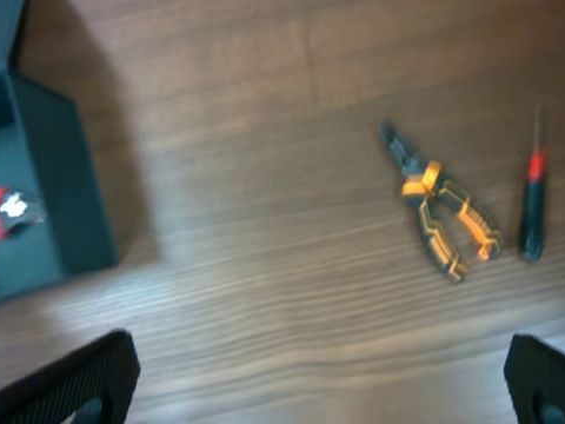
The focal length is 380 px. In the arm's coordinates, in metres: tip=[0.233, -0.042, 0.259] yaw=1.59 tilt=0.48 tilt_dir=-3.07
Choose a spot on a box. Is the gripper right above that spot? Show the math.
Box: pixel (28, 147)
Going straight down, the gripper lands at: (331, 262)
Error right in the image ≈ -0.245 m
Error up in the image ≈ 0.096 m
Image right, in the arm's axes = (cos(yaw), sin(yaw)) = (cos(1.59), sin(1.59)) = (-0.019, 1.000)
Image up, in the arm's axes = (-sin(yaw), cos(yaw)) = (-1.000, -0.019)
Move = error right × image right + error up × image up = -0.245 × (-0.019, 1.000) + 0.096 × (-1.000, -0.019) = (-0.091, -0.247) m
New position = tip + move = (0.233, -0.042) + (-0.091, -0.247) = (0.142, -0.289) m
Length of the move = √((-0.091)² + (-0.247)²) = 0.263 m
Lined up (within 0.02 m)? 0.263 ≥ 0.02, so no
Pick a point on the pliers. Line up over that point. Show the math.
Pliers: pixel (13, 206)
Going straight down, the gripper lands at: (331, 262)
Error right in the image ≈ -0.312 m
Error up in the image ≈ 0.051 m
Image right, in the arm's axes = (cos(yaw), sin(yaw)) = (cos(1.59), sin(1.59)) = (-0.019, 1.000)
Image up, in the arm's axes = (-sin(yaw), cos(yaw)) = (-1.000, -0.019)
Move = error right × image right + error up × image up = -0.312 × (-0.019, 1.000) + 0.051 × (-1.000, -0.019) = (-0.045, -0.313) m
New position = tip + move = (0.233, -0.042) + (-0.045, -0.313) = (0.188, -0.355) m
Length of the move = √((-0.045)² + (-0.313)²) = 0.316 m
Lined up already (within 0.02 m)? 0.316 ≥ 0.02, so no
